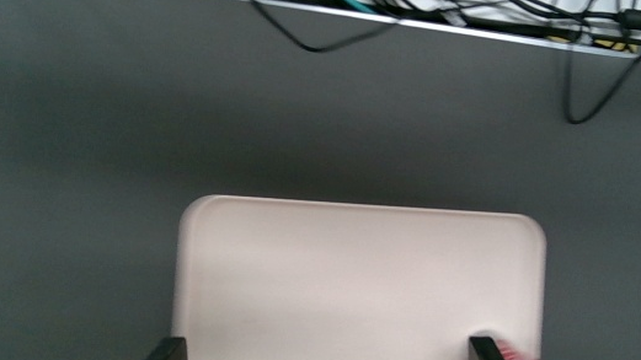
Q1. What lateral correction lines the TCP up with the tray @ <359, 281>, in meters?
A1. 0.015 m to the right

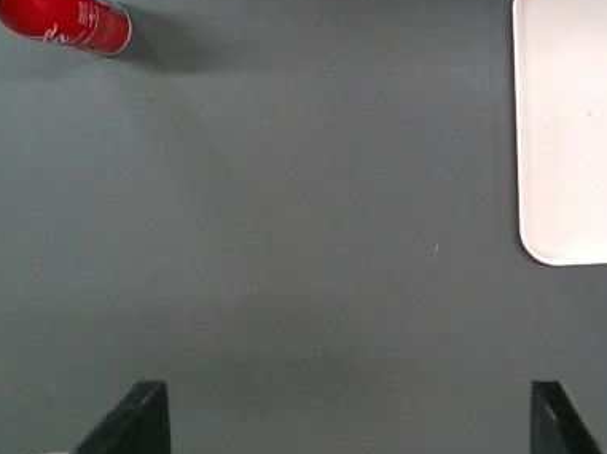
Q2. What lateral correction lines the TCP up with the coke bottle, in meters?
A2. 0.236 m to the left

